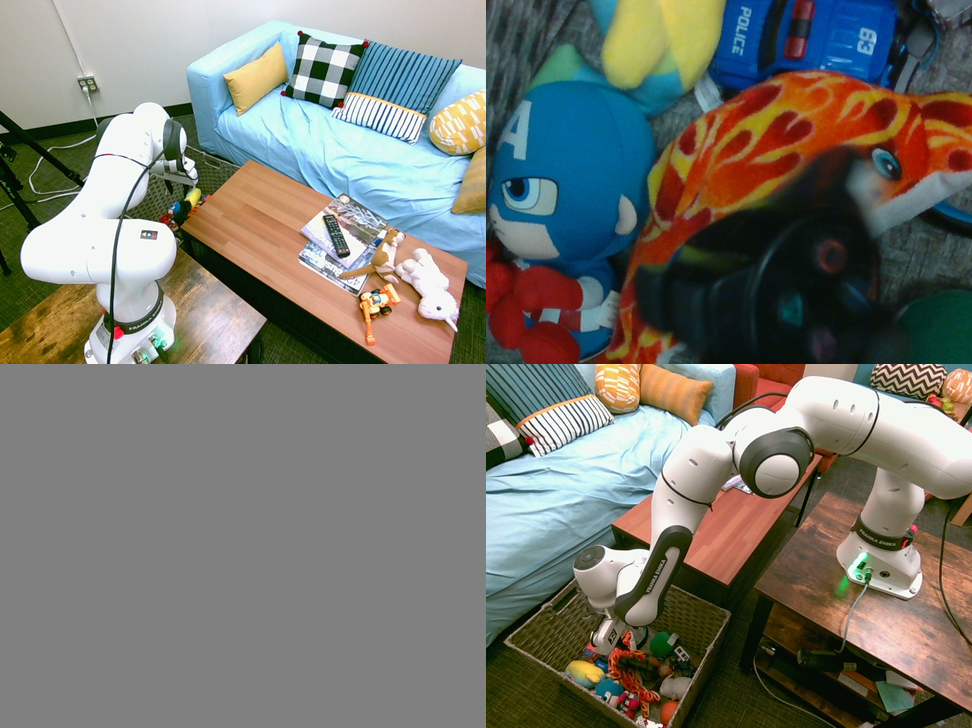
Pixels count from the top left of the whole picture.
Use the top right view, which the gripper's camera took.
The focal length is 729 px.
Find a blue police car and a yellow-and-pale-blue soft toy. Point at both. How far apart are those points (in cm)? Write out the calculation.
Blue police car: at (804, 30), depth: about 38.4 cm
Yellow-and-pale-blue soft toy: at (653, 35), depth: about 36.8 cm
Offset across the image: about 7.9 cm
Depth offset = 38.4 - 36.8 = 1.6 cm
Distance = sqrt(offset across the image^2 + depth offset^2) = sqrt(7.9^2 + 1.6^2) = 8.1 cm
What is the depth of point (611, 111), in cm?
39.1
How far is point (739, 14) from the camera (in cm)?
39.8
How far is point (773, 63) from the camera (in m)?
0.393
